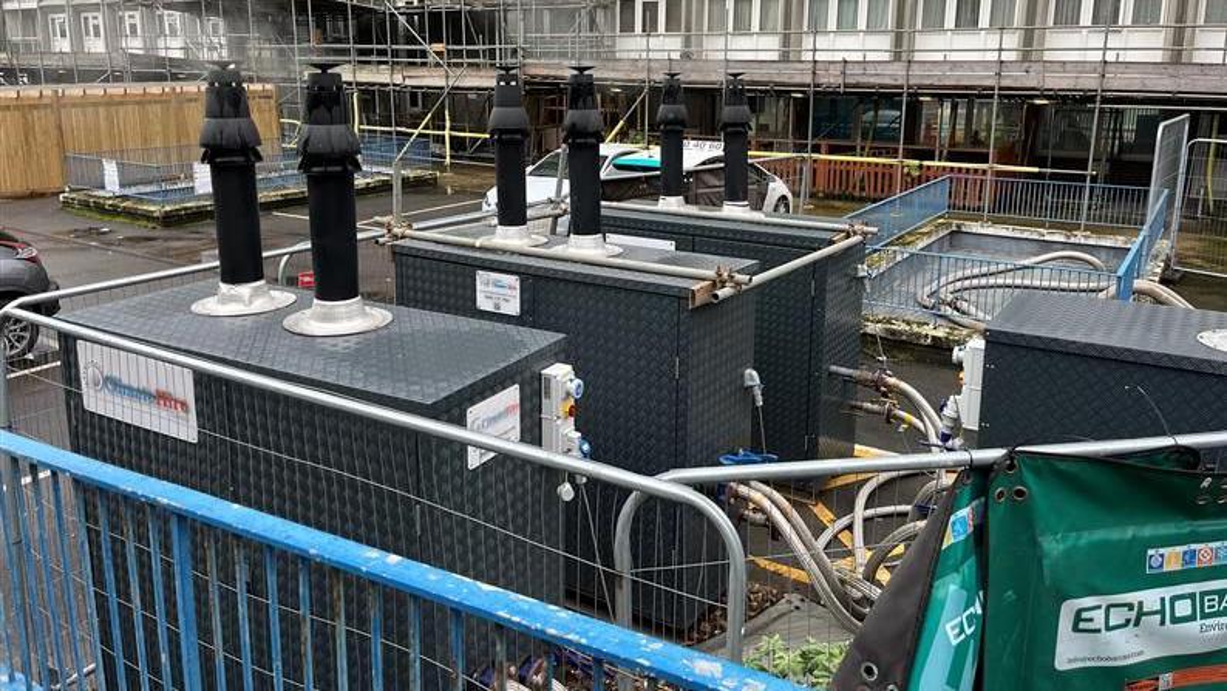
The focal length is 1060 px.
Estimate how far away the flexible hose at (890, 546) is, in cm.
461.9
